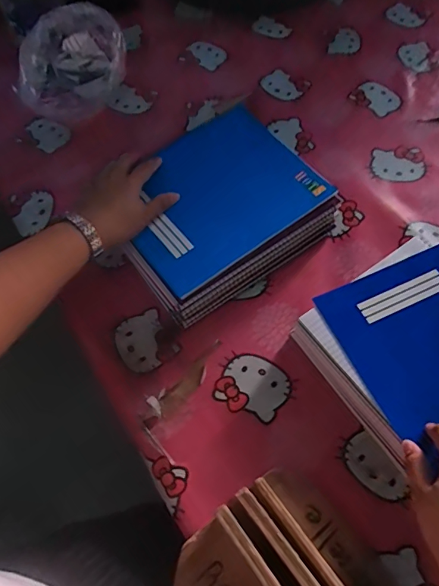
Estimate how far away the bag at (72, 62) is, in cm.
69.9
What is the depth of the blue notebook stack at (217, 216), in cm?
58.5
